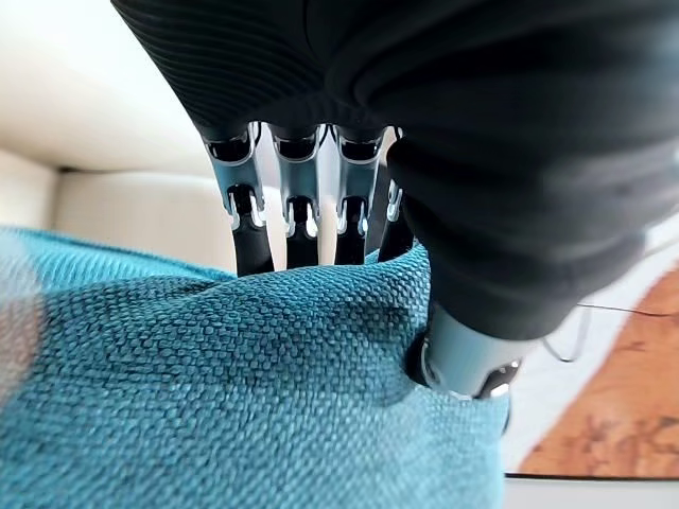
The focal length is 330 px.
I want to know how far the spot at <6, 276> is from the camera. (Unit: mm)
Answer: Around 88 millimeters
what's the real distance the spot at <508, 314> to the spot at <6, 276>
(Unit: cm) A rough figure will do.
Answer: Around 12 centimeters
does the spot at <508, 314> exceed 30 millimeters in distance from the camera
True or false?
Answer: True
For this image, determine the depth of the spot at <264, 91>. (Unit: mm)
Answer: Around 71 millimeters
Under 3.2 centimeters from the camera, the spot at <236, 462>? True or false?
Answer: False
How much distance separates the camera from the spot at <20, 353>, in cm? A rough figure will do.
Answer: Around 8 centimeters
